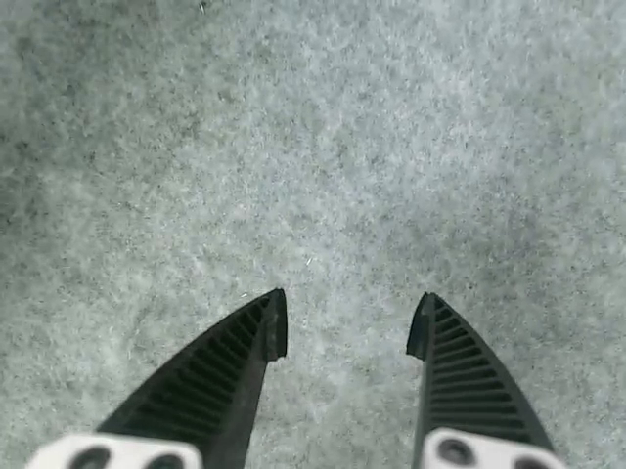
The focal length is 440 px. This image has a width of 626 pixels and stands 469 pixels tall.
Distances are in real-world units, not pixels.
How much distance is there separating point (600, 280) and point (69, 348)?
270 millimetres

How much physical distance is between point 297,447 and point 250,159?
150 mm

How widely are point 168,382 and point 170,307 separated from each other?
0.13m

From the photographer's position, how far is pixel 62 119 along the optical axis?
0.20 m

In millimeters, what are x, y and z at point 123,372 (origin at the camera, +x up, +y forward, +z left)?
(-69, 216, 90)

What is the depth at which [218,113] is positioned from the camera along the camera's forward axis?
0.660 ft

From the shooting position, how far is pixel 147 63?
19.4cm

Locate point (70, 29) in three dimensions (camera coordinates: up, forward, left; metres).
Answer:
(0.085, 0.189, 0.101)

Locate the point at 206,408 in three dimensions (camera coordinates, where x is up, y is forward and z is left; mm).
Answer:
(-35, 87, 20)

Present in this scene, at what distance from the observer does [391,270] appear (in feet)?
0.73

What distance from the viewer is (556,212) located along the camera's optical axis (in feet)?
0.75

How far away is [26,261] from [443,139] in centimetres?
20.2

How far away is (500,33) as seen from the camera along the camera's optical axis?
20.9 cm

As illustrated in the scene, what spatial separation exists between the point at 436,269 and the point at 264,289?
0.09 m

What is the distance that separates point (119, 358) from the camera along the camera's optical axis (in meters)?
0.21

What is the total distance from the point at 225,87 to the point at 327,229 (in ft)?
0.26

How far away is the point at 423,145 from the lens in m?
0.21

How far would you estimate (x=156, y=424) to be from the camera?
80 mm
